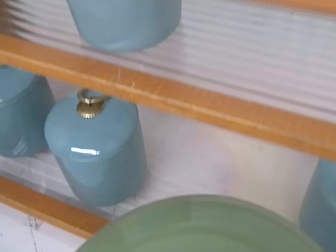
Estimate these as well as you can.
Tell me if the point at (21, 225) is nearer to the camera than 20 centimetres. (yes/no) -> no
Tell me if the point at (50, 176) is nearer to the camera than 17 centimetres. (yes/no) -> no
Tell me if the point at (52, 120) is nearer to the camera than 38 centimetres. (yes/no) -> yes
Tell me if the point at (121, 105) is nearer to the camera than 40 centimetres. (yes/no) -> yes
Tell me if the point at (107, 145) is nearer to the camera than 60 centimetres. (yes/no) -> yes
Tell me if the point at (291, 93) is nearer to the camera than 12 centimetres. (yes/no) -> no
